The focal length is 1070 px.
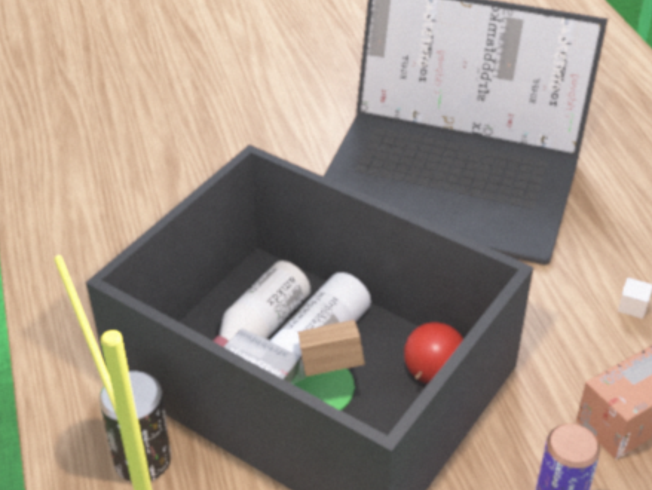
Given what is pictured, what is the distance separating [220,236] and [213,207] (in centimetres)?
5.7

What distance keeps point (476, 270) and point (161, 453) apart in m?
0.41

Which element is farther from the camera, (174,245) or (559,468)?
(174,245)

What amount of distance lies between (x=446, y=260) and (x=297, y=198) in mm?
214

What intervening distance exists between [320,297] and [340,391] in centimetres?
11.7

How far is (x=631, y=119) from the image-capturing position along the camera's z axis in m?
1.68

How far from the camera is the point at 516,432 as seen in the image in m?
1.25

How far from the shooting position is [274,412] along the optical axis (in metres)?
1.11

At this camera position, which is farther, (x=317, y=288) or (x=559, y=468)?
(x=317, y=288)

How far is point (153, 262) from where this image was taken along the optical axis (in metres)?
1.27

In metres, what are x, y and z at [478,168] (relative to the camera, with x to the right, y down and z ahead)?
(0.224, -0.112, 1.579)

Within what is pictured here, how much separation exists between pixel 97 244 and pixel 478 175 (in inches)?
21.82

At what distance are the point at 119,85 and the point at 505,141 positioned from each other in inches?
25.02

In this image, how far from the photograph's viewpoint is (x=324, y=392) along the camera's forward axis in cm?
128.3

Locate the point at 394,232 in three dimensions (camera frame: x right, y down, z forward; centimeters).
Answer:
(8.2, -1.5, 128.7)

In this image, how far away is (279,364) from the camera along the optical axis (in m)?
1.22

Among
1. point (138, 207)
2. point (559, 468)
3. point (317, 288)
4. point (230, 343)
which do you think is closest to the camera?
point (559, 468)

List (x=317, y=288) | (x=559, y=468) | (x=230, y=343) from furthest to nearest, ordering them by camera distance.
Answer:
(x=317, y=288), (x=230, y=343), (x=559, y=468)

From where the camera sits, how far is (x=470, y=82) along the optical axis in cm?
159.5

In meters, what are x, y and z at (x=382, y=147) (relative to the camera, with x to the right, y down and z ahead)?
(0.085, -0.146, 1.615)

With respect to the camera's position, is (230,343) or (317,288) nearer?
(230,343)

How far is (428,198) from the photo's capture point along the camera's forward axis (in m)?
1.53

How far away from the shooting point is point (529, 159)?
159.2cm
